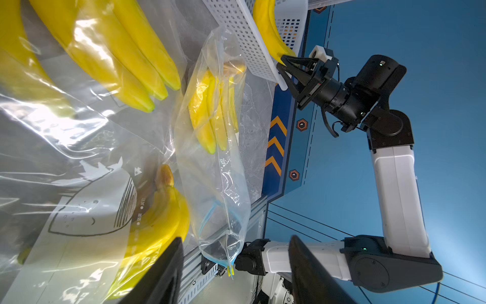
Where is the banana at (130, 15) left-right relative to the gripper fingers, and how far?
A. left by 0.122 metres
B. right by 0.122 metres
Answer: A
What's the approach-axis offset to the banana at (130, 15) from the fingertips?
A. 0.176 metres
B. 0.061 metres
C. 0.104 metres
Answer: A
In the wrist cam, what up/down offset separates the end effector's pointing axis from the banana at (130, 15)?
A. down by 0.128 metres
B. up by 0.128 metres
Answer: B
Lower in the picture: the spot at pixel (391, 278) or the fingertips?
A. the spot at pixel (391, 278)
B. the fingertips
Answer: A
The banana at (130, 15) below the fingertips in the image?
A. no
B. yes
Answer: A
